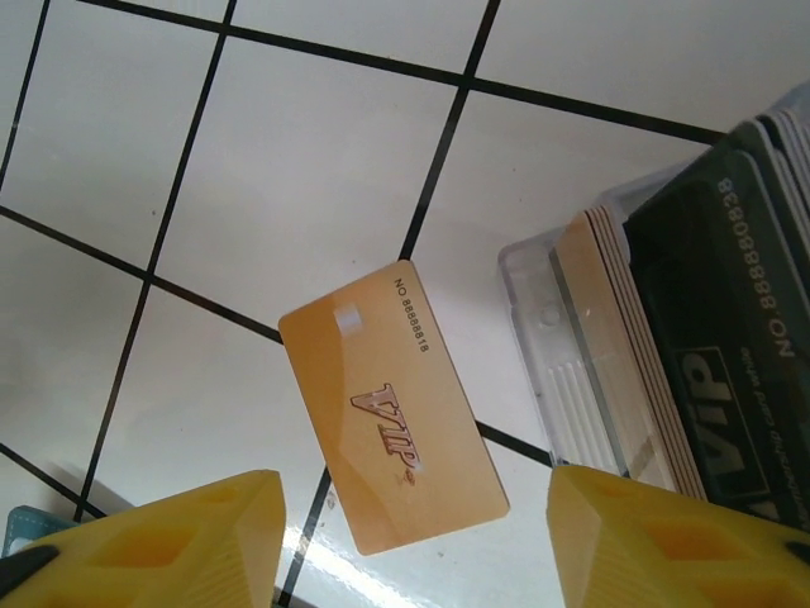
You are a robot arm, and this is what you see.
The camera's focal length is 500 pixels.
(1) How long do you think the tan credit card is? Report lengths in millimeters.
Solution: 85
